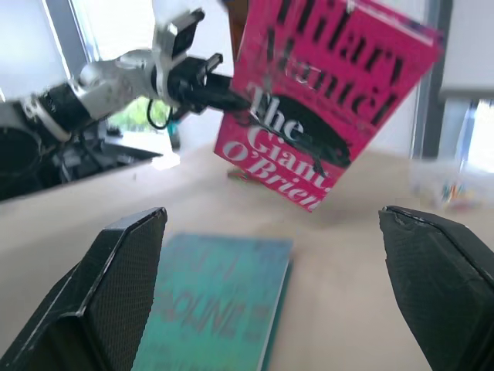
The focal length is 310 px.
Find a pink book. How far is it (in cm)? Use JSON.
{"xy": [326, 69], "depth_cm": 29.1}
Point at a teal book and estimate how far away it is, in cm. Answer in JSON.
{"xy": [220, 285], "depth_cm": 31.6}
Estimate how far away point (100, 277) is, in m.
0.062
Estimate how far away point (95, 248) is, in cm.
7.0
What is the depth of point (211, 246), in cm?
37.3
